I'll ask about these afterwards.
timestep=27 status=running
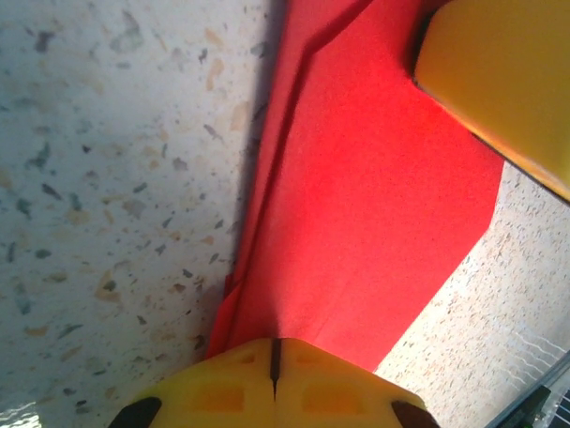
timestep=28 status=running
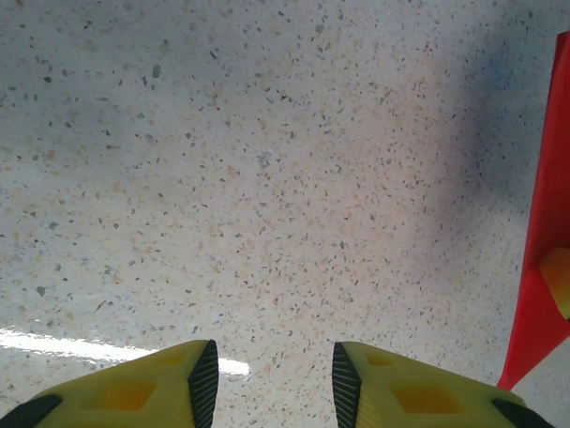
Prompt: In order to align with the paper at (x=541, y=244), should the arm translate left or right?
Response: Right.

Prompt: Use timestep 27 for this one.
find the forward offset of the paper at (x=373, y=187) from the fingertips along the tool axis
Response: 1.4 centimeters.

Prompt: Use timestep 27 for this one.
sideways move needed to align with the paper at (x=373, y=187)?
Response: Right: 2.3 centimeters.

